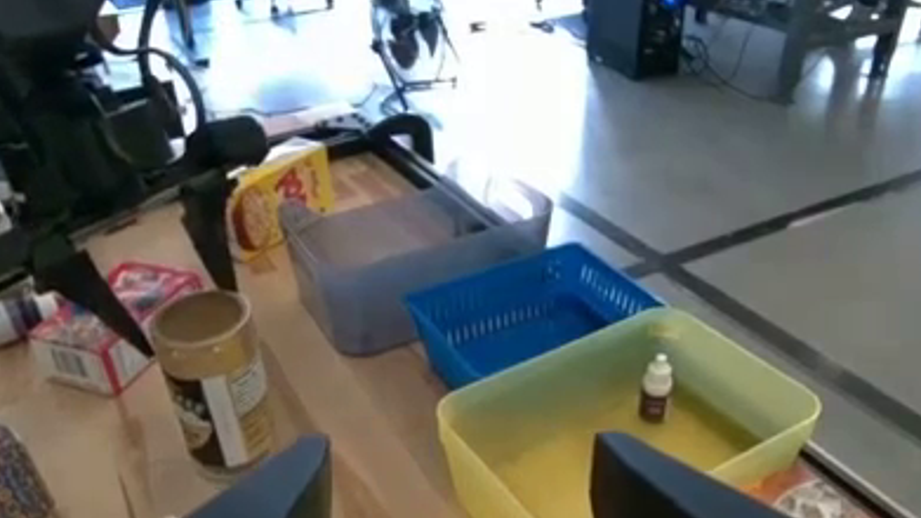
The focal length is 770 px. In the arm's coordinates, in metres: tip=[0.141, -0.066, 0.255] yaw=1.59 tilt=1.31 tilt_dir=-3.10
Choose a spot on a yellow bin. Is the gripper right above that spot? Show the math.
Yellow bin: at (573, 514)
Going straight down, the gripper lands: below the image
Gap right in the image ≈ 0.060 m
Gap up in the image ≈ 0.228 m
Image right, in the arm's axes = (cos(yaw), sin(yaw)) = (cos(1.59), sin(1.59)) = (-0.019, 1.000)
Image up, in the arm's axes = (-sin(yaw), cos(yaw)) = (-1.000, -0.019)
Move = gap right × image right + gap up × image up = 0.060 × (-0.019, 1.000) + 0.228 × (-1.000, -0.019) = (-0.229, 0.056) m
Target = tip + move = (0.141, -0.066) + (-0.229, 0.056) = (-0.088, -0.010) m
Length of the move = √((-0.229)² + 0.056²) = 0.236 m
Lined up (within 0.02 m)? 0.236 ≥ 0.02, so no
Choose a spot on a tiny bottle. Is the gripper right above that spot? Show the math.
Tiny bottle: at (658, 389)
Going straight down, the gripper lands: below the image
Gap right in the image ≈ 0.125 m
Gap up in the image ≈ 0.300 m
Image right, in the arm's axes = (cos(yaw), sin(yaw)) = (cos(1.59), sin(1.59)) = (-0.019, 1.000)
Image up, in the arm's axes = (-sin(yaw), cos(yaw)) = (-1.000, -0.019)
Move = gap right × image right + gap up × image up = 0.125 × (-0.019, 1.000) + 0.300 × (-1.000, -0.019) = (-0.302, 0.119) m
Target = tip + move = (0.141, -0.066) + (-0.302, 0.119) = (-0.161, 0.053) m
Length of the move = √((-0.302)² + 0.119²) = 0.325 m
Lined up (within 0.02 m)? 0.325 ≥ 0.02, so no
